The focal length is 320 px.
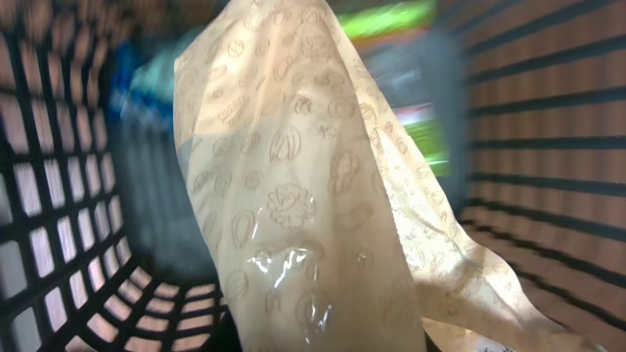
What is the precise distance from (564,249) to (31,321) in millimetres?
359

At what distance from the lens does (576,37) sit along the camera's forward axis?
238mm

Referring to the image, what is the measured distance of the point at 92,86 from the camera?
253 millimetres

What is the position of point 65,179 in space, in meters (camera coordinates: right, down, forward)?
(-0.170, 0.001, 0.214)

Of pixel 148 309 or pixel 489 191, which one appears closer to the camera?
pixel 148 309

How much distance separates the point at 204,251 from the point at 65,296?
4.84 inches

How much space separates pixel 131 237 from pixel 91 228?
0.06 meters

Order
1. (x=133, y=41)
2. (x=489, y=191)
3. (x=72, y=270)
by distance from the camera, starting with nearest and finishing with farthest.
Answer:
(x=72, y=270)
(x=133, y=41)
(x=489, y=191)

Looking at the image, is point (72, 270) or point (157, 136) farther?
point (157, 136)

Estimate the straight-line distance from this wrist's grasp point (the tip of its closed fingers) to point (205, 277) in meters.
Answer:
0.24

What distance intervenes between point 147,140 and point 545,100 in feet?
1.16

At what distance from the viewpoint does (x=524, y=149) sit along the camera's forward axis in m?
0.29

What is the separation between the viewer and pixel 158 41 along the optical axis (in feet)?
0.93

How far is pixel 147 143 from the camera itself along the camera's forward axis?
29.1 centimetres

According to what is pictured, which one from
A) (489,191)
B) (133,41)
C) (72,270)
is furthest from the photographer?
(489,191)

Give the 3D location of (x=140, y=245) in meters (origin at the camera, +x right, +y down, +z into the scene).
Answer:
(-0.162, 0.064, 0.292)

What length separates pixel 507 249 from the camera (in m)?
0.29

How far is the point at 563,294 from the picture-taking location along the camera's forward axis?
0.23 metres

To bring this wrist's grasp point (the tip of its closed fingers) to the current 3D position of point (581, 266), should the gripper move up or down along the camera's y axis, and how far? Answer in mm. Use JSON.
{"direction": "down", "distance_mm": 33}

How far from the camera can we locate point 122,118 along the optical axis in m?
0.28

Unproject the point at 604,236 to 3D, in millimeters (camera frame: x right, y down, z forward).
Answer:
(209, 42, 227)

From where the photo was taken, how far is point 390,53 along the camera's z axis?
0.34 meters

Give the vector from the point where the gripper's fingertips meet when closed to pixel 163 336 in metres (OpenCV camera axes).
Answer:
(-0.107, 0.080, 0.129)

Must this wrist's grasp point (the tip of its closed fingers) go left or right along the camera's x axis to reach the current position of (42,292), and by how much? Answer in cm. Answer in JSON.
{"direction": "left", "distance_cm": 15.5}

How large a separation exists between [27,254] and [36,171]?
4.9 cm

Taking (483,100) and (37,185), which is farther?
(483,100)

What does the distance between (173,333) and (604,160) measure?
33.9cm
